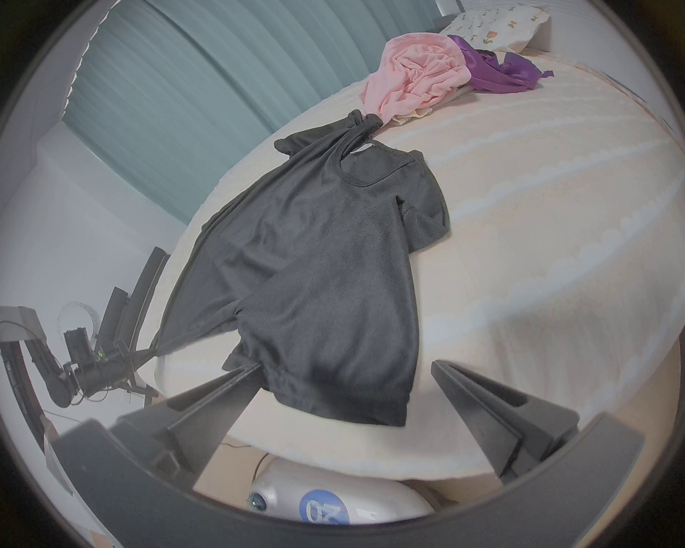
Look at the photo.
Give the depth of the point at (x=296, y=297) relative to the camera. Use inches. The point at (x=296, y=297) sits about 5.8 inches away.
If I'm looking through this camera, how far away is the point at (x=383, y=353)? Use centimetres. About 9.6 centimetres from the camera.
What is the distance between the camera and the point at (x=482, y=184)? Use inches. 4.7 inches from the camera.
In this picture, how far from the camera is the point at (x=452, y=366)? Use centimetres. Somewhere near 7.7 centimetres.
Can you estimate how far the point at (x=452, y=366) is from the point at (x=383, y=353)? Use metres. I get 0.037 metres.
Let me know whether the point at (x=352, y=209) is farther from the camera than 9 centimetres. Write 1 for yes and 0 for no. 1
